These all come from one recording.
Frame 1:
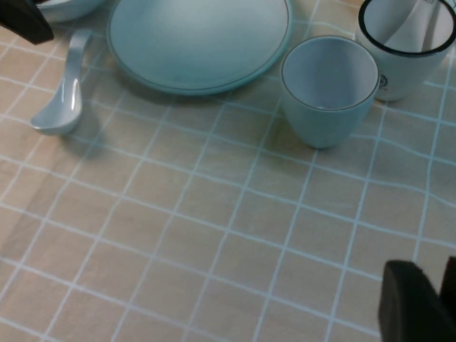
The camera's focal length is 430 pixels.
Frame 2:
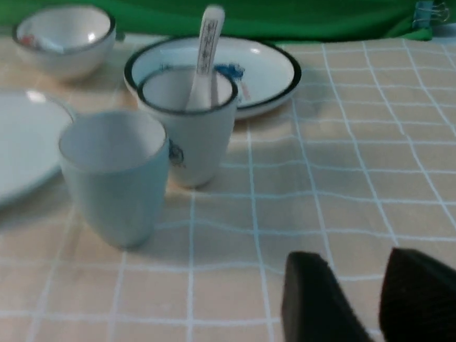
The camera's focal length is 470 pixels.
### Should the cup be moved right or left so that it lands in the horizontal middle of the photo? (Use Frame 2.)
right

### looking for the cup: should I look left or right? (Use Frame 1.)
right

